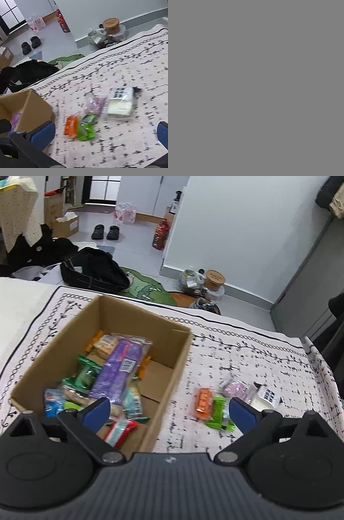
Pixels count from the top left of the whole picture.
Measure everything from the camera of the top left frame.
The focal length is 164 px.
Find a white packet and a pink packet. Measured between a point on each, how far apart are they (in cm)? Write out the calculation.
White packet: at (122, 104), depth ≈ 29.9 cm
Pink packet: at (95, 104), depth ≈ 32.8 cm
Difference across the image ≈ 5.1 cm
Depth difference = 32.8 − 29.9 = 2.9 cm
Total distance = √(difference across the image² + depth difference²) = √(5.1² + 2.9²) = 5.9 cm
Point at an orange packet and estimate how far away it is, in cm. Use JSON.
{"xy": [71, 125], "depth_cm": 31.5}
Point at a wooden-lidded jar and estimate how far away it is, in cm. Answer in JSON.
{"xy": [110, 26], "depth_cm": 120.6}
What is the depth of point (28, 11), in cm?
216.3
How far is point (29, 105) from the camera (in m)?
0.30
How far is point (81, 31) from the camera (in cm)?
138.6
